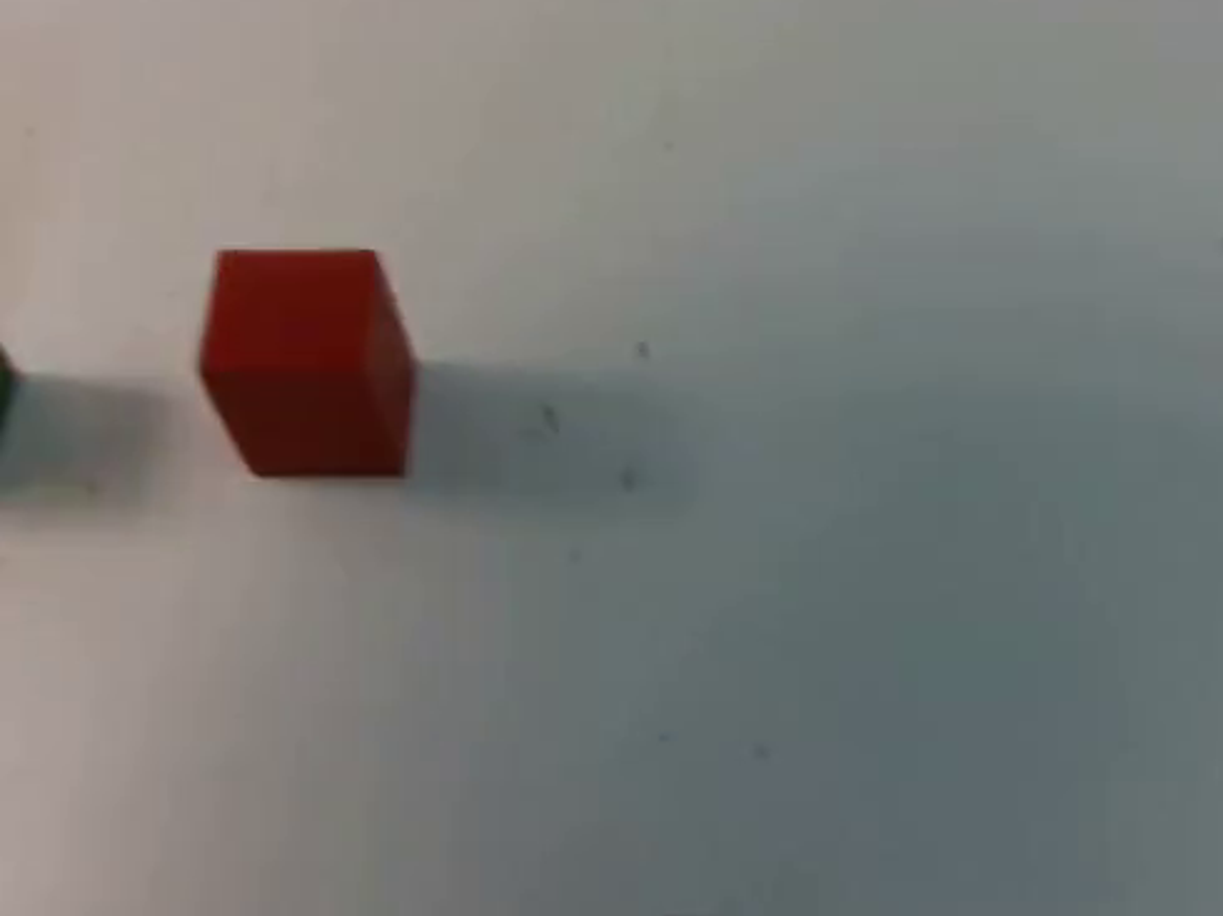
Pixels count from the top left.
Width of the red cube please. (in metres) The red cube: about 0.068 m.
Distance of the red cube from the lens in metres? Somewhere near 0.453 m.
